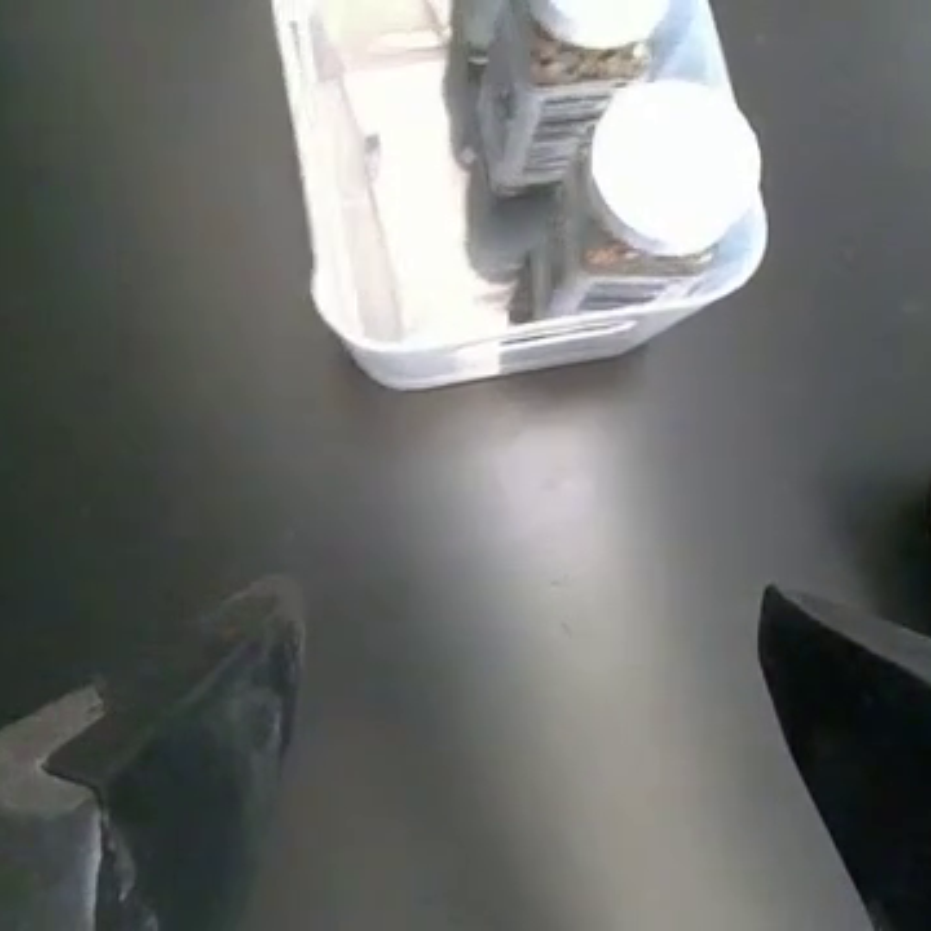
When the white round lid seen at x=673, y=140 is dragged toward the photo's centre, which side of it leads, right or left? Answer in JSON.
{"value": "left"}
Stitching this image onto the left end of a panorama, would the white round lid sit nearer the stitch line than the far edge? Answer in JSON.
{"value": "yes"}
